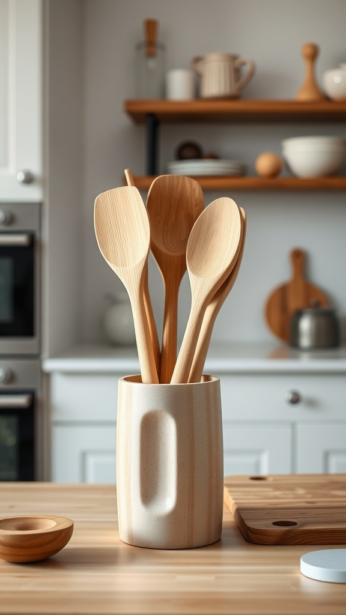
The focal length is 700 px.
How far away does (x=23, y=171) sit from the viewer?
201 centimetres

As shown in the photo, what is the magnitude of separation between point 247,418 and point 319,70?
4.55 ft

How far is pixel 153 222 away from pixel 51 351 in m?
1.39

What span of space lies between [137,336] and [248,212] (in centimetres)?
196

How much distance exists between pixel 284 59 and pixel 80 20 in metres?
0.77

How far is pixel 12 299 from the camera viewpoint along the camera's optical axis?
2.04m

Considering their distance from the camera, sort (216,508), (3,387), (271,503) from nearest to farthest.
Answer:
(216,508)
(271,503)
(3,387)

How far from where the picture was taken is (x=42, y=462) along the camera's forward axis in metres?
2.01

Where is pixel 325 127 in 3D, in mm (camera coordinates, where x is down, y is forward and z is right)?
(-674, 2605, 571)

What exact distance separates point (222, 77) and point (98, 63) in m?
0.53

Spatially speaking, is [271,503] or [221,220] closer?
[221,220]

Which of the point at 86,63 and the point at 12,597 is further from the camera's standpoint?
the point at 86,63

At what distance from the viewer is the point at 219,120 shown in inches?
100

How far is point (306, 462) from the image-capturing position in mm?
2002

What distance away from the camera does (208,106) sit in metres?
2.33

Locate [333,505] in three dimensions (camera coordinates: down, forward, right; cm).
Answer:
(23, 80, 19)

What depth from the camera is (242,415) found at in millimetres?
2006

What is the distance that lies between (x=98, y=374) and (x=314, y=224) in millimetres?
1093

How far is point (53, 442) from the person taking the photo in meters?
2.01

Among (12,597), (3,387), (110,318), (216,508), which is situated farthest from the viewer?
(110,318)

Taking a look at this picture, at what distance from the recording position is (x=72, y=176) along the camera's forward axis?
246 cm

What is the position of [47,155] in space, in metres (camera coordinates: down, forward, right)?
(-0.45, 2.07, -0.37)

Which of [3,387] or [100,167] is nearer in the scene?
[3,387]
